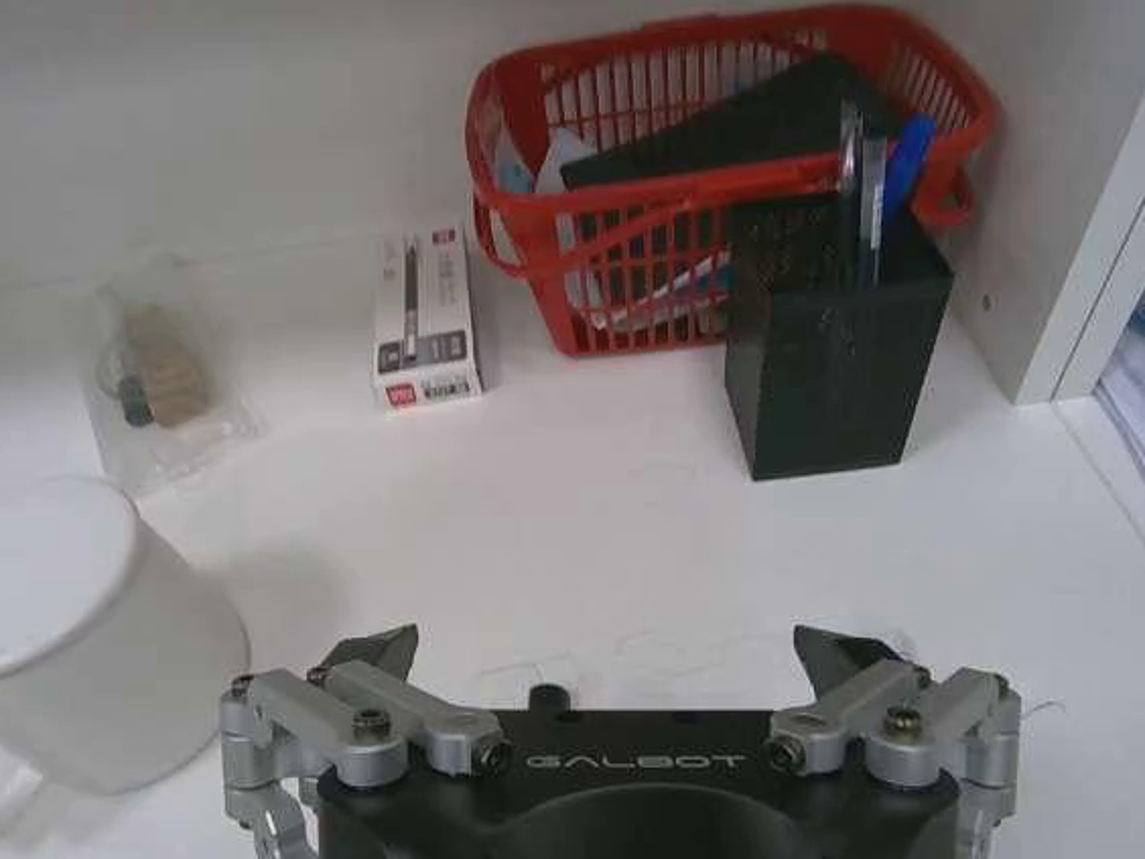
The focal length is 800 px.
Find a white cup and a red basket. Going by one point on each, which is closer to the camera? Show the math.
White cup: at (88, 650), depth ≈ 26.2 cm
Red basket: at (626, 281), depth ≈ 39.9 cm
Depths: 26.2 < 39.9
Closer: white cup
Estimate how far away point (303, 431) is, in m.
0.441
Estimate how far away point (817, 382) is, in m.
0.335
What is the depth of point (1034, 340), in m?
0.368
